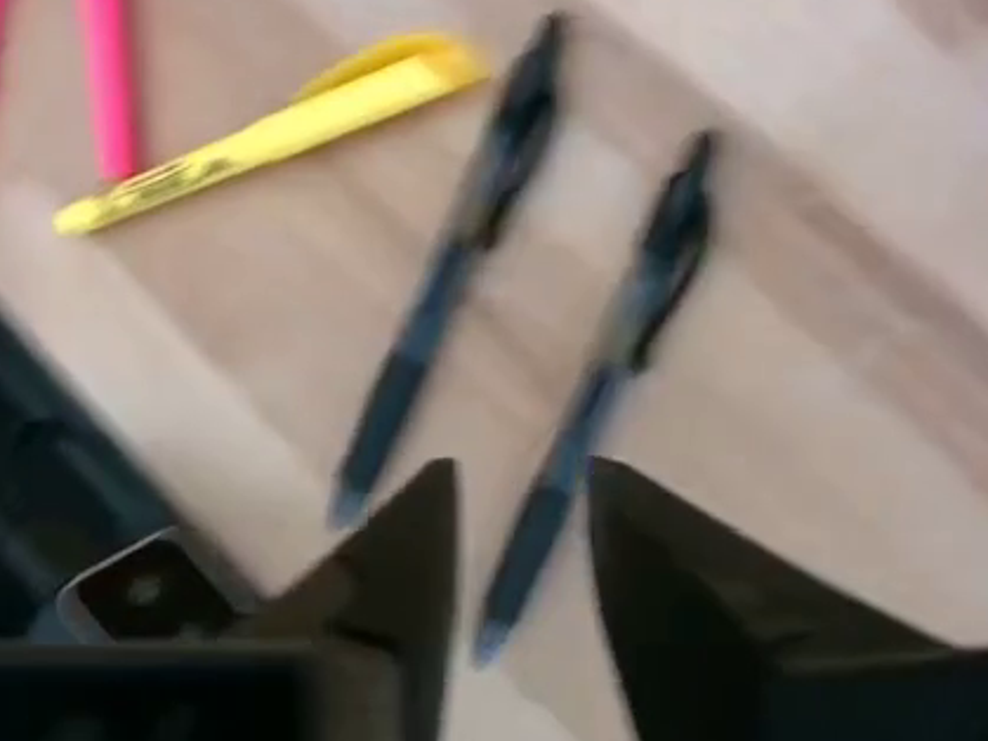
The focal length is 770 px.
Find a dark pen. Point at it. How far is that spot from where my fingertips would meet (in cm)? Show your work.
Where the fingertips would meet: at (525, 484), depth ~ 10.9 cm
Dark pen: at (508, 154), depth ~ 17.3 cm
Forward = object depth - fingertip depth = 17.3 - 10.9 = 6.4 cm
Right of the fingertips ~ 0.2 cm
Down from the fingertips ~ -6.3 cm
Straight-line distance = sqrt(forward**2 + right**2 + down**2) = sqrt(6.4**2 + 0.2**2 + (-6.3)**2) = 9.0 cm
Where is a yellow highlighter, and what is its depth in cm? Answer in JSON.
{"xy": [420, 67], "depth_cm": 17.4}
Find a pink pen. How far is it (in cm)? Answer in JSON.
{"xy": [109, 79], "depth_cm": 20.7}
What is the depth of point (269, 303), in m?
0.20
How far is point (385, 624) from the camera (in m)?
0.06
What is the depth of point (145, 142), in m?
0.21
